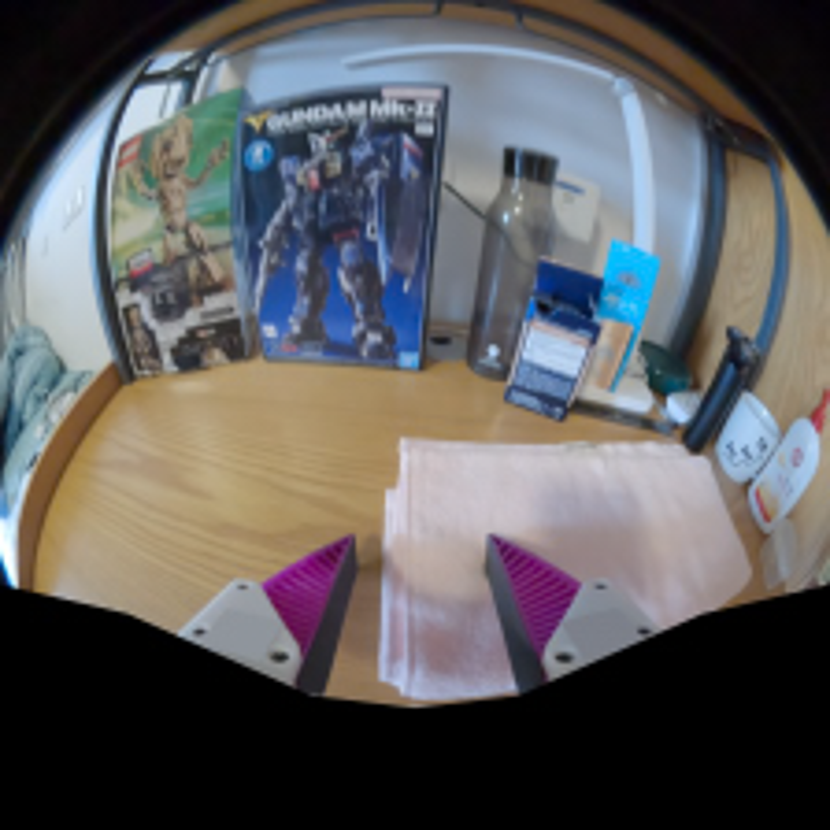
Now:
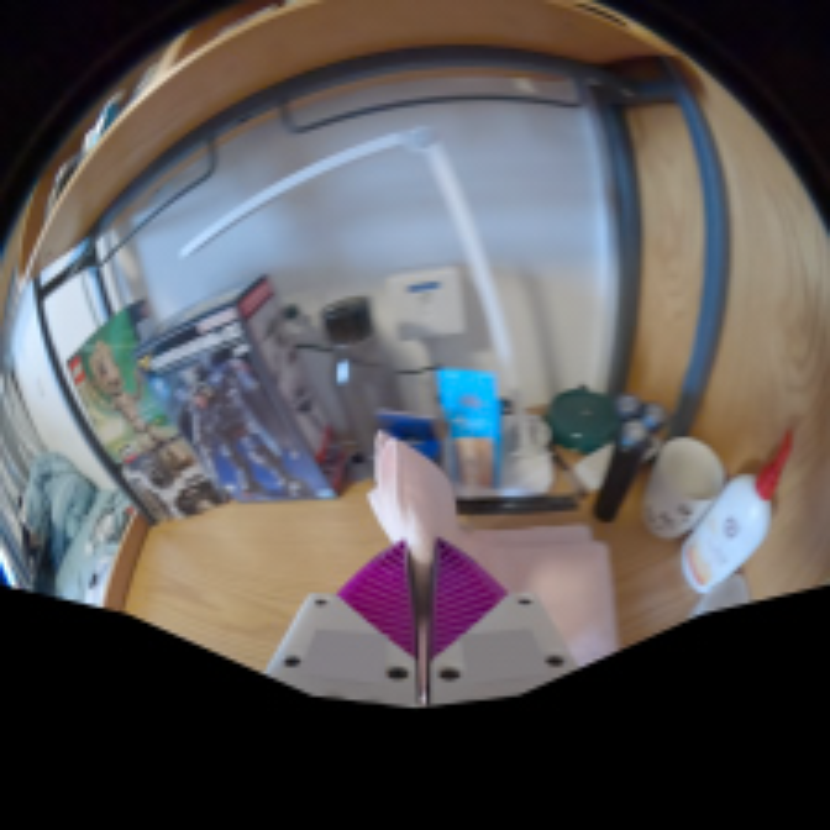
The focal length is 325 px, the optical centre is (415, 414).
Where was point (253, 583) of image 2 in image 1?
[284, 459]
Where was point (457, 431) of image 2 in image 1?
[604, 311]
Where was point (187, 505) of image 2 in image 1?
[188, 354]
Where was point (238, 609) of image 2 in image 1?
[250, 498]
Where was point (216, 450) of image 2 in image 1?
[289, 259]
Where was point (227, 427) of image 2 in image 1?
[329, 225]
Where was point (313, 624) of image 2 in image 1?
on the gripper
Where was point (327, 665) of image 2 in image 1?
on the gripper
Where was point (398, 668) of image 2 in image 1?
on the gripper
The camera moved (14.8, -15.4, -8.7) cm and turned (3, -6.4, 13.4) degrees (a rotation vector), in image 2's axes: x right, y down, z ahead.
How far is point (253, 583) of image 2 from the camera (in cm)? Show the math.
In image 1: (284, 459)
Lens distortion: too large to triangulate
Depth by eye ≈ 35.0 cm
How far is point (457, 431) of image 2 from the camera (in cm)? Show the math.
In image 1: (604, 311)
Lens distortion: too large to triangulate
Depth by eye ≈ 34.8 cm
